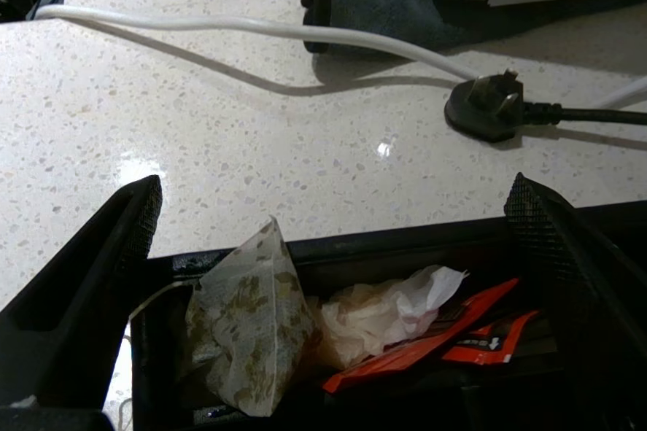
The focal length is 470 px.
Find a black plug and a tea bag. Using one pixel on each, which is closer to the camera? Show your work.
Black plug: pixel (483, 110), depth: about 25.0 cm
Tea bag: pixel (249, 319), depth: about 10.9 cm
Compare the depths: 10.9 < 25.0
Closer to the camera: tea bag
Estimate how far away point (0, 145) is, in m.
0.250
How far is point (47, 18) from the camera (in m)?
0.302
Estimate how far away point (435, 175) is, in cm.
25.1
